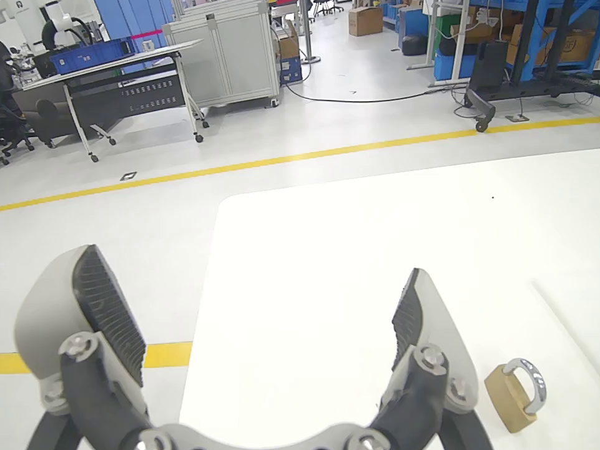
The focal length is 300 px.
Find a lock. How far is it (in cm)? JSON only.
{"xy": [513, 397], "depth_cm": 21.8}
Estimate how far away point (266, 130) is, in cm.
247.0
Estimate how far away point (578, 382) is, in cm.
23.8
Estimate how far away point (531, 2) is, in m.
1.709
